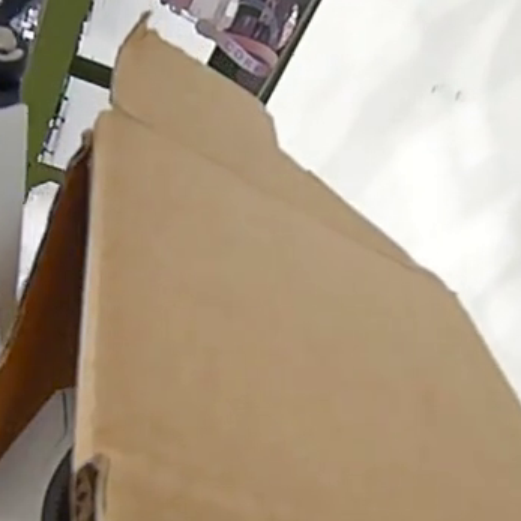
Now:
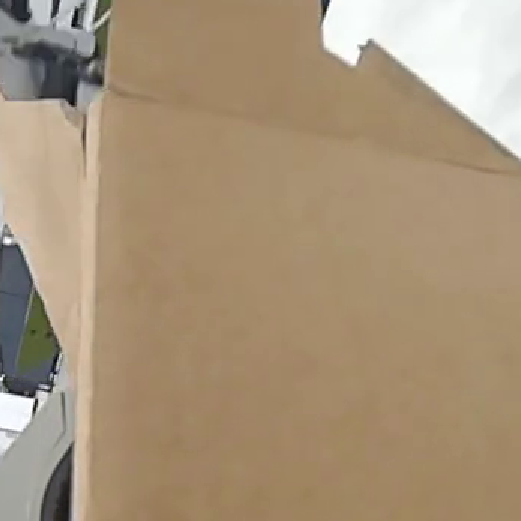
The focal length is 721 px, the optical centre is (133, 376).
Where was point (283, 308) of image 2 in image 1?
moved
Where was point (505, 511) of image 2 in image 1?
moved
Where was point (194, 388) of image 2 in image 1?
moved
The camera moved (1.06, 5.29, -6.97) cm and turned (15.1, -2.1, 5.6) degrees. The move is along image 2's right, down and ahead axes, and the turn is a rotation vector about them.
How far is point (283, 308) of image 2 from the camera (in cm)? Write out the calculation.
In image 1: it moved, so can't triangulate
Estimated depth ≈ 8.1 cm
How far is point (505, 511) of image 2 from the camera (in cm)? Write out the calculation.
In image 1: it moved, so can't triangulate
Estimated depth ≈ 6.8 cm
